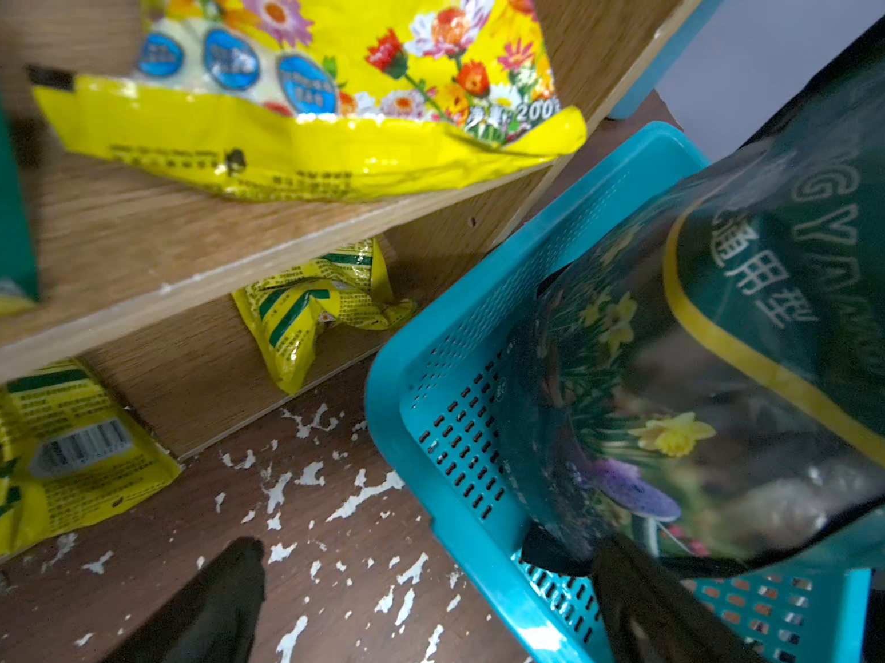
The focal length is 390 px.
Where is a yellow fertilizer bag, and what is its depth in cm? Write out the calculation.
Position in the image: (279, 98)
Edge pixels: (36, 100), (559, 100)
Size in pixels = 559 - 36 = 523 px
True size ≈ 10.5 cm
Depth = focal length * true size / size in pixels = 390 * 10.5 / 523 = 7.8 cm
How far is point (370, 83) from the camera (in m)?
0.090
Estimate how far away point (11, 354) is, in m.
0.070
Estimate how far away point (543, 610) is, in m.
0.148
